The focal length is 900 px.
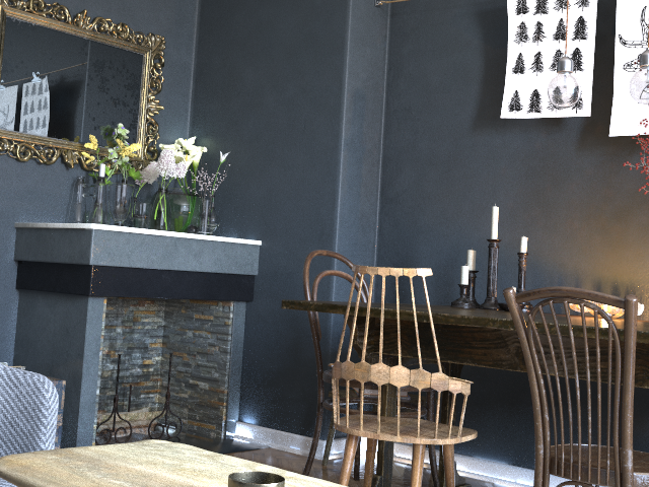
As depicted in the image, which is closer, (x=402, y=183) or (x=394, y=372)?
(x=394, y=372)

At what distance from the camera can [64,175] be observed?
14.1 feet

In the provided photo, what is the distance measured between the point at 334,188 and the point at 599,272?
1243mm

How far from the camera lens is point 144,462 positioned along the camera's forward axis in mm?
1192

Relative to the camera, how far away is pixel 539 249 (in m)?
3.80

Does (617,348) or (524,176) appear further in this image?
(524,176)

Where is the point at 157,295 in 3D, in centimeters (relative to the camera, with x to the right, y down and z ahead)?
(-74, 23, 401)

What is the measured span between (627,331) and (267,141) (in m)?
2.73

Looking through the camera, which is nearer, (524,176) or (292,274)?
(524,176)

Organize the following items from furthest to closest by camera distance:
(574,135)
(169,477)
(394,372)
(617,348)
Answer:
(574,135)
(394,372)
(617,348)
(169,477)

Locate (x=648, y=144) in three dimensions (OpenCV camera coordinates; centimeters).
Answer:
(127, -39, 353)

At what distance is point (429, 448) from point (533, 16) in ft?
6.01

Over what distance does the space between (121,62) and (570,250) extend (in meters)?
2.38

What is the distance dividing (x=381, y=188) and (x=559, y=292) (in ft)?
7.58

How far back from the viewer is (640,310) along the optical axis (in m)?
3.25

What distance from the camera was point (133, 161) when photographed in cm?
458

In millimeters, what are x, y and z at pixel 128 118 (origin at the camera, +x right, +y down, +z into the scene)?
(-1003, -640, 4550)

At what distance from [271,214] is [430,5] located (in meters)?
1.27

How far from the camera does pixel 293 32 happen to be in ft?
14.5

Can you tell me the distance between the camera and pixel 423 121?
4.24m

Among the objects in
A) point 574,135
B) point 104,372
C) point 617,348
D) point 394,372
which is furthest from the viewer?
point 104,372

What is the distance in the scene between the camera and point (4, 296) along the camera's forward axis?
4.08 meters

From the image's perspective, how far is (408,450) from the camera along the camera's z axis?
4.14 meters
